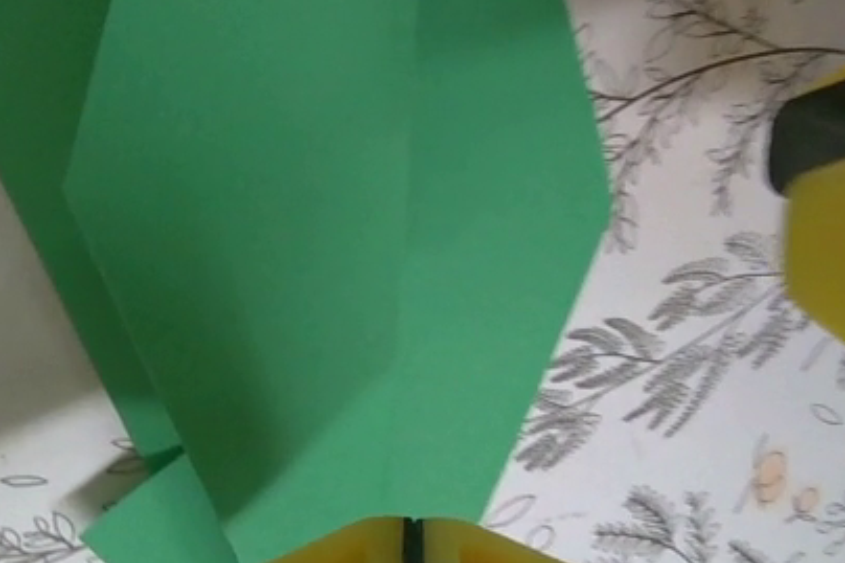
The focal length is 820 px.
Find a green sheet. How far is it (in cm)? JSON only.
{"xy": [333, 172], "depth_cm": 11.0}
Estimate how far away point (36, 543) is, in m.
0.12
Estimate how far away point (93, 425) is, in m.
0.12
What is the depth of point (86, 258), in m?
0.11
